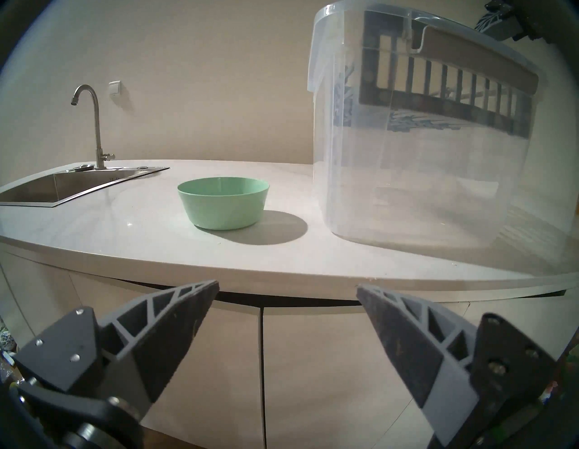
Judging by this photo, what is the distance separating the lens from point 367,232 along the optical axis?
24.7 centimetres

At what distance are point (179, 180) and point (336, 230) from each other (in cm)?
46.1

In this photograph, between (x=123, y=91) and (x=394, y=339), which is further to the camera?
(x=123, y=91)

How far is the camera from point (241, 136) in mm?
1121

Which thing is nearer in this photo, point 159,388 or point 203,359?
point 159,388

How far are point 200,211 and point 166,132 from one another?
3.740 ft

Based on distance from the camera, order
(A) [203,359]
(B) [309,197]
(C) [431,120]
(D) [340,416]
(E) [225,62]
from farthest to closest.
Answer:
1. (E) [225,62]
2. (B) [309,197]
3. (D) [340,416]
4. (A) [203,359]
5. (C) [431,120]

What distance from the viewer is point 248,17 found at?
898 mm

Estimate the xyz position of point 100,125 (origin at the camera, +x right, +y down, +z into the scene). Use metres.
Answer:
(-1.111, -0.579, 1.105)

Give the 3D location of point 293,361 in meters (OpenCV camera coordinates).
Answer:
(0.005, 0.137, 0.207)

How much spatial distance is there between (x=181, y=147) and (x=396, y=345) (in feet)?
4.330

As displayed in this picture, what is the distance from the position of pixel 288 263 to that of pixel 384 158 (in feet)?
0.451

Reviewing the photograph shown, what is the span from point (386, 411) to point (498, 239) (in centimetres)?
28.6

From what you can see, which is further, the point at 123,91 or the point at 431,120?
the point at 123,91

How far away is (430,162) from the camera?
0.206 meters

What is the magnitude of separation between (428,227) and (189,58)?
129.1 cm

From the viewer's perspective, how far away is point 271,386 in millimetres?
220

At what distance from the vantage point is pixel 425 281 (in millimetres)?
185

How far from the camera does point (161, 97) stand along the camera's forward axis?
1050 millimetres

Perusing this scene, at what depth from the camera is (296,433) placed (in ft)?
0.837

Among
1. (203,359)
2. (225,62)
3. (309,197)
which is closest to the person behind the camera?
(203,359)

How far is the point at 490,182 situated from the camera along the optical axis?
0.693 ft

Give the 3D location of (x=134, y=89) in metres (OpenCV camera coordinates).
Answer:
(-0.838, -0.725, 1.031)
